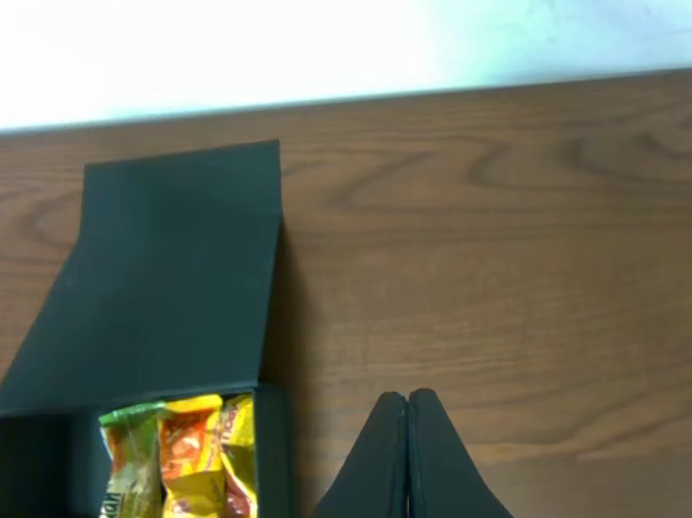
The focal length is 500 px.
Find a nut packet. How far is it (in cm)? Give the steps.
Pixel: (191, 418)
Edges: (162, 460), (220, 459)
Apparent span = sqrt((220 - 162)^2 + (460 - 459)^2) = 58 px
Actual span ≈ 4.4 cm
Distance = focal length * actual span / apparent span = 500 * 4.4 / 58 = 37.9 cm
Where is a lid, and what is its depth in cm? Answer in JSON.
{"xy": [146, 332], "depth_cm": 39.3}
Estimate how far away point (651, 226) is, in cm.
45.5
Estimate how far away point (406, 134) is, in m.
0.496
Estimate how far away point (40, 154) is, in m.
0.513
